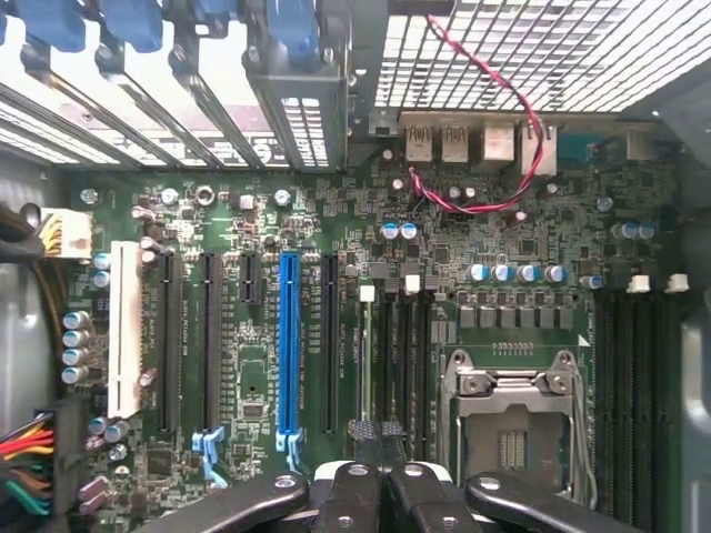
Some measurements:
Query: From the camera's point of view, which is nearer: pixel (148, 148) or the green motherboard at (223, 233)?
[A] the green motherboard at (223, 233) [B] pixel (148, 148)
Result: [B]
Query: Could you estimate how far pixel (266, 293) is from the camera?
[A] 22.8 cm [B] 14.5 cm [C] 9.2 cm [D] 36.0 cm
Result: [A]
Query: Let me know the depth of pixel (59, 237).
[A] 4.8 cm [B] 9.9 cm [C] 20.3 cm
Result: [C]
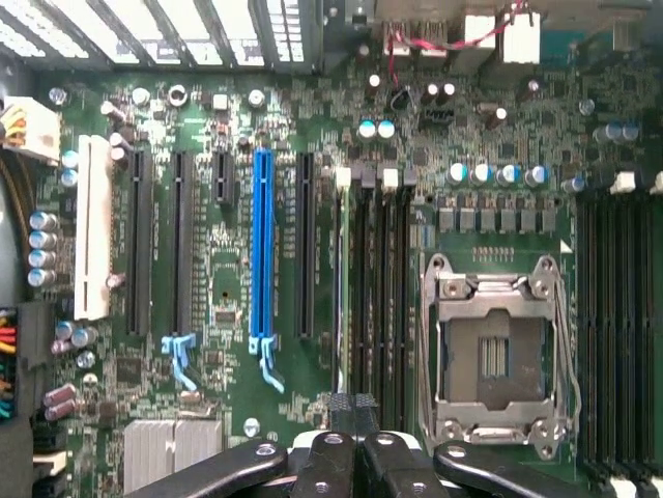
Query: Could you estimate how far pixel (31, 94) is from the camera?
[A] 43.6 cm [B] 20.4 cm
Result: [B]
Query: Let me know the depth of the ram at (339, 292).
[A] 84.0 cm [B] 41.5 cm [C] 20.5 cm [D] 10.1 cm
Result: [C]
